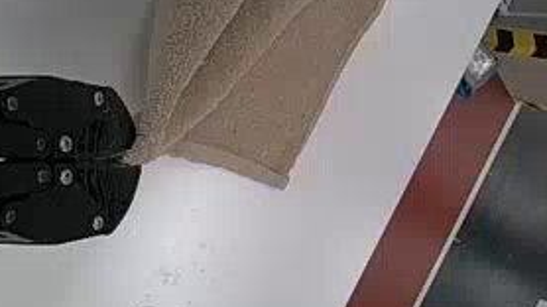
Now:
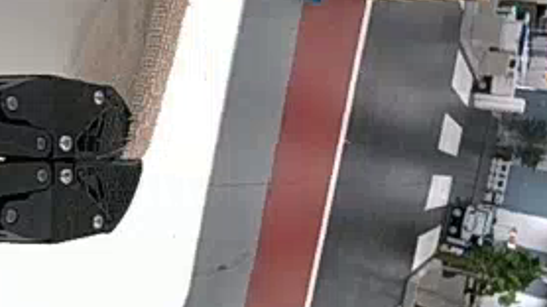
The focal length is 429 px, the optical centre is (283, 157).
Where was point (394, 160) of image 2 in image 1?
[501, 272]
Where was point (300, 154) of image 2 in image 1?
[405, 241]
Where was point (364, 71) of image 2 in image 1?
[494, 174]
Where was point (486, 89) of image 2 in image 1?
out of view
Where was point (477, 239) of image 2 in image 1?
out of view
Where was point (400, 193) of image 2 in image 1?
out of view
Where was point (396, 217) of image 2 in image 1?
out of view
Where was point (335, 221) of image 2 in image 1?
out of view
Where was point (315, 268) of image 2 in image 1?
out of view
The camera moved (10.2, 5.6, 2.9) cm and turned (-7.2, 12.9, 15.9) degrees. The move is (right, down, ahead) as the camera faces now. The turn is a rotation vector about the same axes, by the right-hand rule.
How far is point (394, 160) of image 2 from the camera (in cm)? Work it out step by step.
In image 1: (501, 272)
Lens distortion: small
Corrected for the turn = (501, 272) rotated by (7.2, -12.9, -15.9) degrees = (402, 164)
Parallax in x = 402 − 394 = 8 px, too small to triangulate
Depth by eye ≈ 441.5 cm
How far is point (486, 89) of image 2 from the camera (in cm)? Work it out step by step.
In image 1: out of view, so can't triangulate
Depth by eye ≈ 851.7 cm
